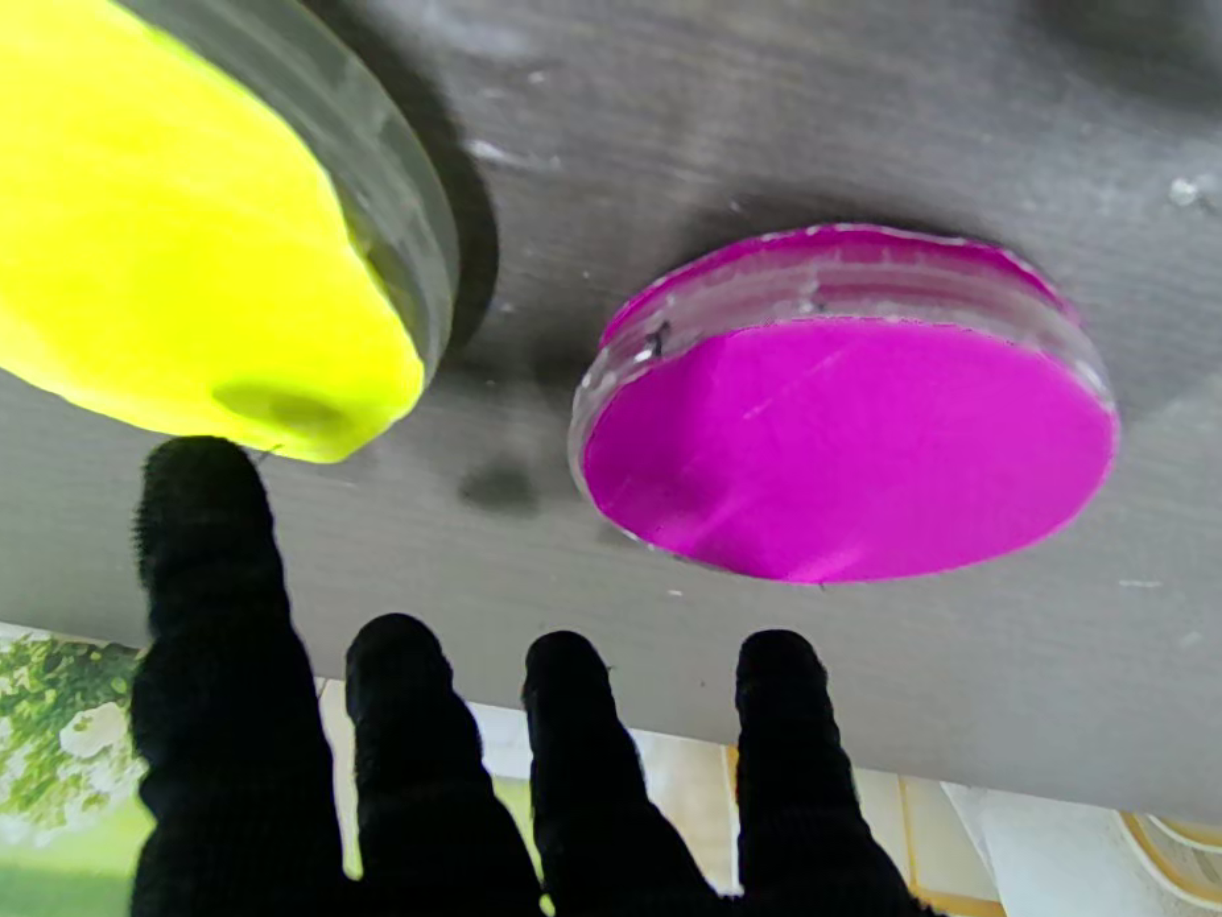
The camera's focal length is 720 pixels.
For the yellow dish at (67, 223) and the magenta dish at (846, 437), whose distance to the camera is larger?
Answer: The magenta dish.
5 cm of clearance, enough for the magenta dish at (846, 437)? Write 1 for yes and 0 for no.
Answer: 0
